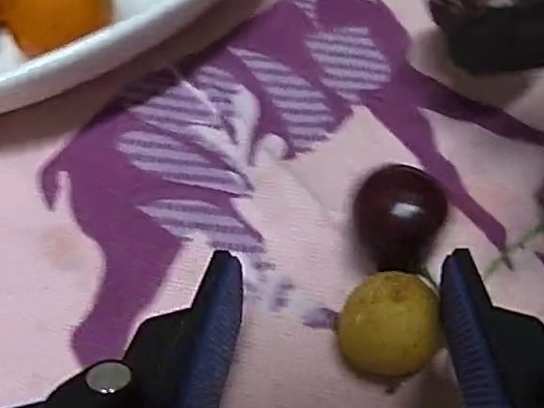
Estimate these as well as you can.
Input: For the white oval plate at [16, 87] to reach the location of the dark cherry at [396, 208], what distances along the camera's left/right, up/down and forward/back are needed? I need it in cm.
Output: 10.0 centimetres to the right, 3.0 centimetres down, 0.4 centimetres back
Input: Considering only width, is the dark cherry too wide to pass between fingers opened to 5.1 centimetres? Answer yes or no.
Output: no
